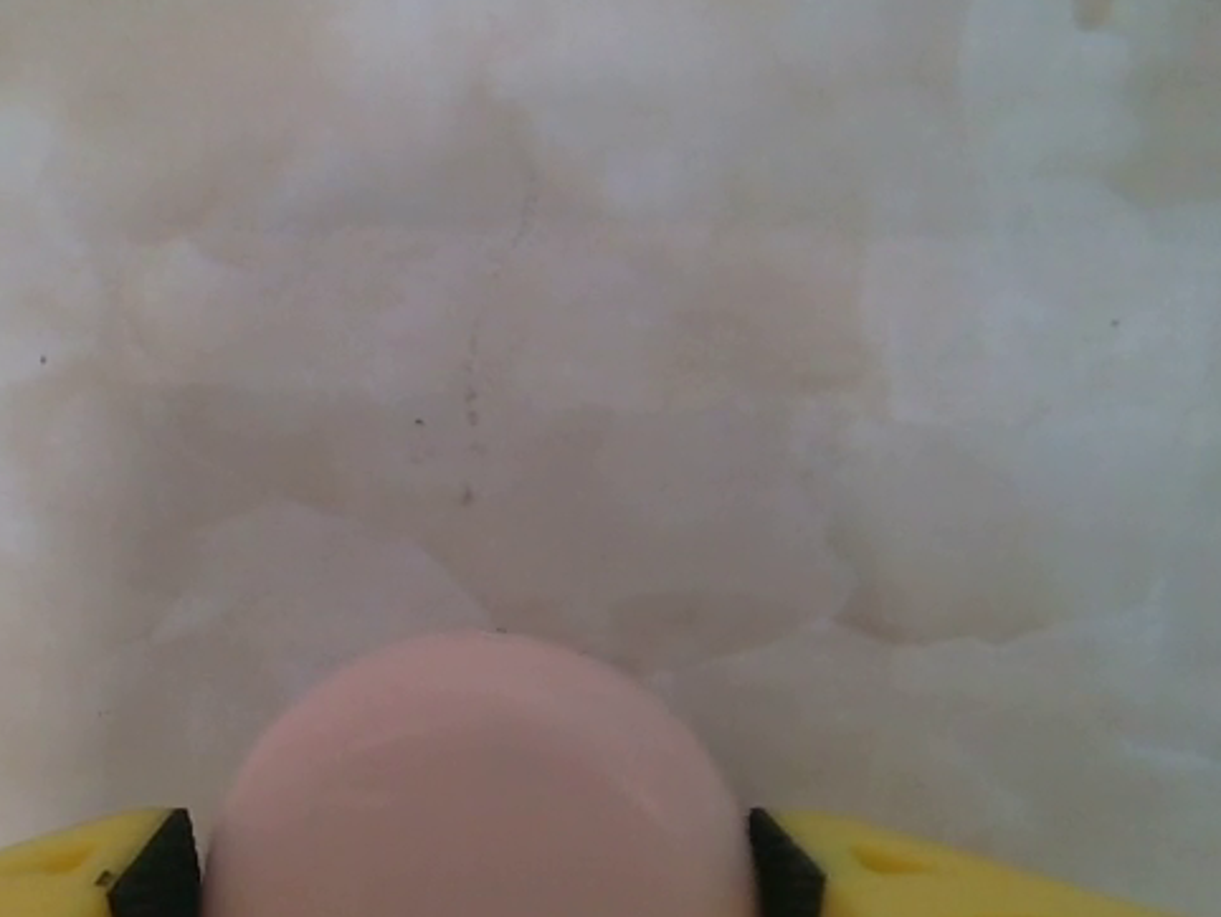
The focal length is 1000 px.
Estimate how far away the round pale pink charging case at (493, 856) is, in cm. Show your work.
True size ≈ 4.8 cm
Edges: (211, 856), (748, 856)
Apparent size = 748 - 211 = 537 px
Depth = focal length × true size / apparent size = 1000 × 4.8 / 537 = 8.9 cm
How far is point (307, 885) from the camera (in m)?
0.084
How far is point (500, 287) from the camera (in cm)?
10.4
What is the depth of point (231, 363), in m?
0.106
